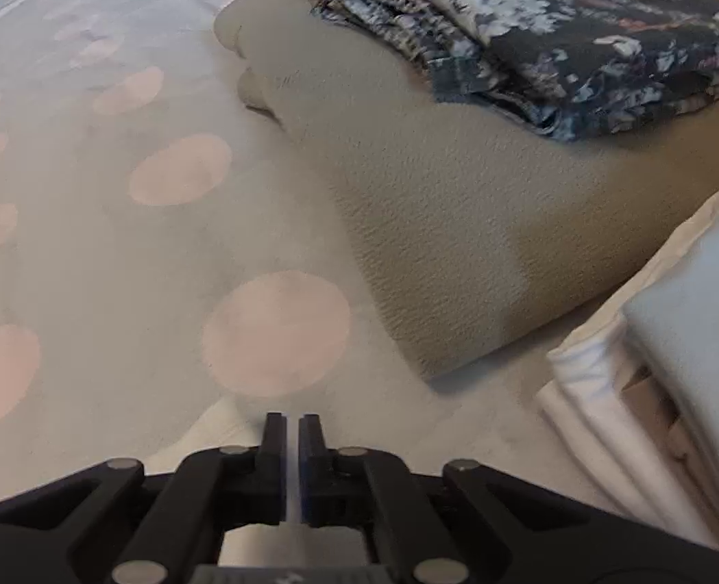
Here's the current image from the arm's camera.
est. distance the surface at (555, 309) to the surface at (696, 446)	8 cm
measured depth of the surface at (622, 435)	15 cm
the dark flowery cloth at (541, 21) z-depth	19 cm
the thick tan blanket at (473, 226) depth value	19 cm
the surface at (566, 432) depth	17 cm
